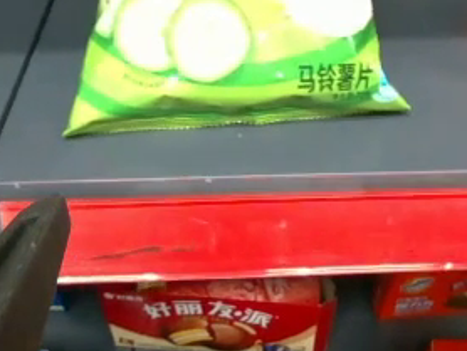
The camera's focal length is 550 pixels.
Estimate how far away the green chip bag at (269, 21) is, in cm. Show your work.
Actual span ~ 13.2 cm
Edge pixels: (95, 32), (372, 15)
Span in pixels = sqrt((372 - 95)**2 + (32 - 15)**2) = 278 px
Depth = focal length * actual span / span in pixels = 550 * 13.2 / 278 = 26.1 cm
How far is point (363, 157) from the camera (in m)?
0.270
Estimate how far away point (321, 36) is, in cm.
25.8
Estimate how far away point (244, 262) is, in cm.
26.6
